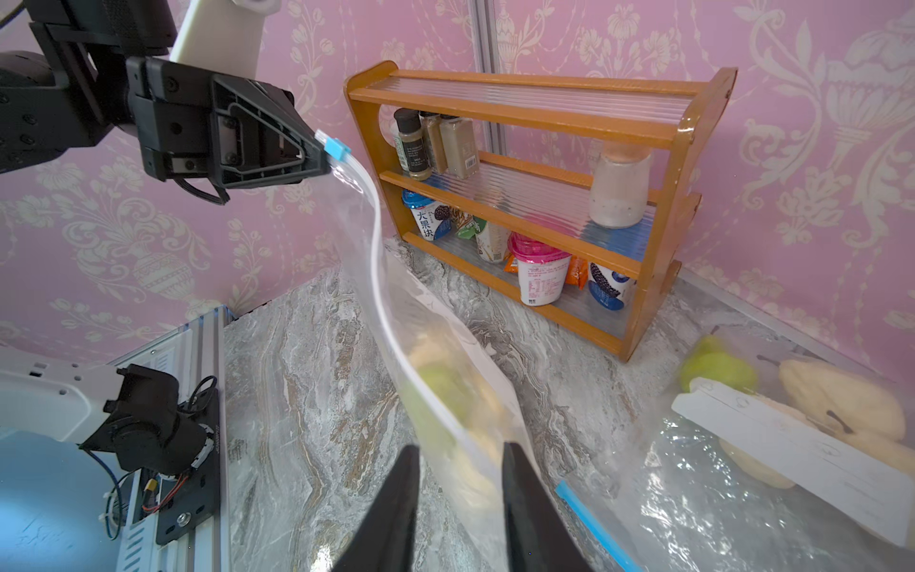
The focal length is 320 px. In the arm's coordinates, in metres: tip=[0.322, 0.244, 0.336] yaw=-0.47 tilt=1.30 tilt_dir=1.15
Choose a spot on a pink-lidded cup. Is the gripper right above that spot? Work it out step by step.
Pink-lidded cup: pixel (544, 260)
Spot straight below the gripper: below the image
Gap right in the image ≈ 0.083 m
Gap up in the image ≈ 0.297 m
Image right, in the arm's axes = (cos(yaw), sin(yaw)) = (cos(-0.47), sin(-0.47)) = (0.892, -0.453)
Image up, in the arm's axes = (-sin(yaw), cos(yaw)) = (0.453, 0.892)
Move = gap right · image right + gap up · image up = 0.083 · (0.892, -0.453) + 0.297 · (0.453, 0.892) = (0.209, 0.227) m
New position = tip + move = (0.322, 0.244) + (0.209, 0.227) = (0.531, 0.471) m
Distance to move = √(0.209² + 0.227²) = 0.309 m
Lined up (within 0.02 m)? 0.309 ≥ 0.02, so no
